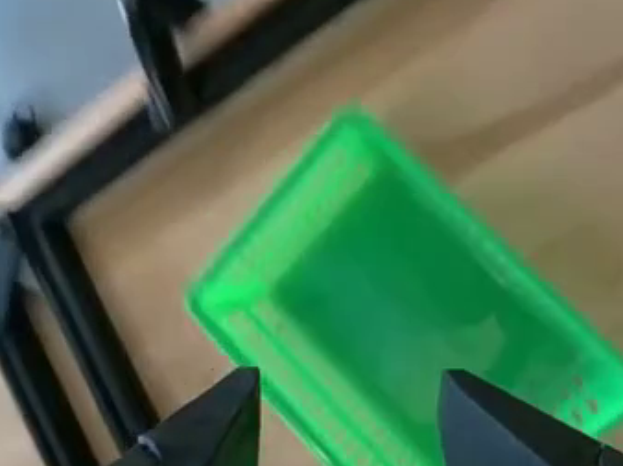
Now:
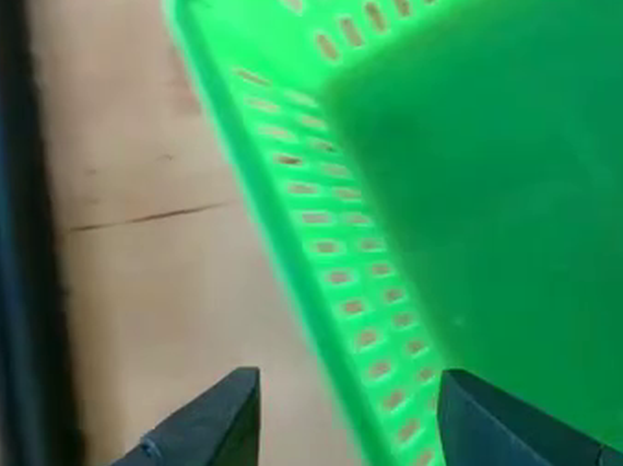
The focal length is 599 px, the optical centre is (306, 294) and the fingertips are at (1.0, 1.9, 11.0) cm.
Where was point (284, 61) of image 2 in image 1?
[248, 294]
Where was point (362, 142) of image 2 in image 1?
[298, 313]
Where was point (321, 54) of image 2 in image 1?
[266, 279]
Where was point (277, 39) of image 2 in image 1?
[243, 289]
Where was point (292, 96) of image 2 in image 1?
[256, 311]
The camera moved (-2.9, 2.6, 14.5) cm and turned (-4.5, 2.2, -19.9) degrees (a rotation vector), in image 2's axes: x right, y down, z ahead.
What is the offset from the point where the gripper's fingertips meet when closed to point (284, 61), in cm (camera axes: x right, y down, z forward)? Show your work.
In image 1: (248, 294)
Lens distortion: small
Without the rotation = (248, 294) rotated by (4.5, -2.2, 19.9) degrees = (236, 224)
Disparity in y = 224 - 61 = 163 px
Pixels from centre = 224 - 294 = -70 px
Depth = (focal length * move down - pixels from centre * move ahead) / disparity = (599 * 2.6 - (-70) * 14.5) / 163 = (1557.4 - (-1015)) / 163 = 2572.4 / 163 = 15.8 cm
Right of the camera = (x - centre x) * depth / focal length = (284 - 306) * 15.8 / 599 = -0.6 cm
Down from the camera = (y - centre y) * depth / focal length = (61 - 294) * 15.8 / 599 = -6.1 cm
Offset = (right, down, depth) - fingertips = (-0.6, -6.1, 15.8) - (1.0, 1.9, 11.0) = (-1.6, -8.0, 4.8) cm
Between the fingers? no
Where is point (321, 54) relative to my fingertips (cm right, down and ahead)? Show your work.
In image 1: (266, 279)
Lens distortion: small
Without the rotation = (266, 279) rotated by (4.5, -2.2, 19.9) degrees = (259, 216)
Disparity in y = 216 - 54 = 162 px
Pixels from centre = 216 - 294 = -78 px
Depth = (focal length * move down - pixels from centre * move ahead) / disparity = (599 * 2.6 - (-78) * 14.5) / 162 = (1557.4 - (-1131)) / 162 = 2688.4 / 162 = 16.6 cm
Right of the camera = (x - centre x) * depth / focal length = (321 - 306) * 16.6 / 599 = 0.4 cm
Down from the camera = (y - centre y) * depth / focal length = (54 - 294) * 16.6 / 599 = -6.7 cm
Offset = (right, down, depth) - fingertips = (0.4, -6.7, 16.6) - (1.0, 1.9, 11.0) = (-0.6, -8.6, 5.6) cm
Between the fingers? no
